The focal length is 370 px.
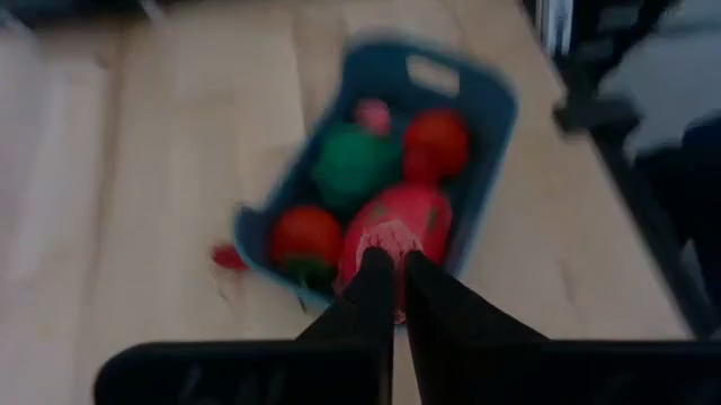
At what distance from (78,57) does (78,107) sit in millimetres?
51

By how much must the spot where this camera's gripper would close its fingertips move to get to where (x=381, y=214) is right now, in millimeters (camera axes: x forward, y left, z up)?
(77, 1, 15)

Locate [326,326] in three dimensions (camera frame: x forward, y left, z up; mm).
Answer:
(62, 6, -21)

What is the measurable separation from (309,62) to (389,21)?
0.257 feet

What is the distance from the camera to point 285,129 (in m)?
0.26

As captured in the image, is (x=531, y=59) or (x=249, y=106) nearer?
(x=249, y=106)

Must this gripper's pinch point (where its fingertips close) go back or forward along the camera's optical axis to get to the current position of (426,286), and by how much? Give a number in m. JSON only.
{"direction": "back", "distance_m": 0.029}

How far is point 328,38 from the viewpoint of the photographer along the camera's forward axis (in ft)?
0.96

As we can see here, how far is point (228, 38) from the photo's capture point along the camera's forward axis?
11.49 inches

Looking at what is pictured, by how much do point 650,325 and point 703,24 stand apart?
158.2 centimetres

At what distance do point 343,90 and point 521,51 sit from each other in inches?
6.37

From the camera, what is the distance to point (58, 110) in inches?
10.31

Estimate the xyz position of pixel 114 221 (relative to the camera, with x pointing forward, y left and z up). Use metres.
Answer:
(0.227, 0.156, -0.009)

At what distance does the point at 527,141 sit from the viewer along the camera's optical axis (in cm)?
25.5

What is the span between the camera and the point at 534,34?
299 millimetres

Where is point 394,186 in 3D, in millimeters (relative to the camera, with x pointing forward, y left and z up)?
(208, -18, 11)

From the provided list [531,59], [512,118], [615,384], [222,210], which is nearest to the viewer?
[615,384]

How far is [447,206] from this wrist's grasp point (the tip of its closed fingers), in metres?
0.10

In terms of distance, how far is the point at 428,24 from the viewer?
0.987 feet

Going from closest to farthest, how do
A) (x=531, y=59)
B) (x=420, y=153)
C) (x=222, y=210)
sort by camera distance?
(x=420, y=153)
(x=222, y=210)
(x=531, y=59)

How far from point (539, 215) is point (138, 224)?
25.3 centimetres

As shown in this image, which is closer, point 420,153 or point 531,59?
point 420,153

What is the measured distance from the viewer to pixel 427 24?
0.30m

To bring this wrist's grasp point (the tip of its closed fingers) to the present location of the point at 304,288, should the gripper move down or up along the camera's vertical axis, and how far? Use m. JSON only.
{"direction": "down", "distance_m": 0.023}

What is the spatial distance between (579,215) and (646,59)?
1288mm

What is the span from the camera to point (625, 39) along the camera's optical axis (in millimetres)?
390
